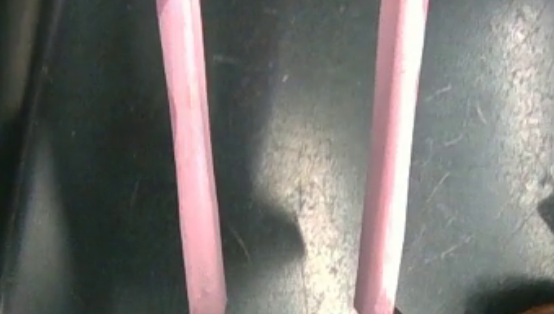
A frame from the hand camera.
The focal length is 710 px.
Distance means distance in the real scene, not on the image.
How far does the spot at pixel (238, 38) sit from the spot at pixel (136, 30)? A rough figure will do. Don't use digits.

two centimetres

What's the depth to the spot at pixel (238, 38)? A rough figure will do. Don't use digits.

sixteen centimetres

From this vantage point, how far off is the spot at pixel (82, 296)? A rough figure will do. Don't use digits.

sixteen centimetres

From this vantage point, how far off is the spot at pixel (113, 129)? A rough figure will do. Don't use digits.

fifteen centimetres

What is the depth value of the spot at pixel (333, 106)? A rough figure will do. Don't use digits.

seventeen centimetres

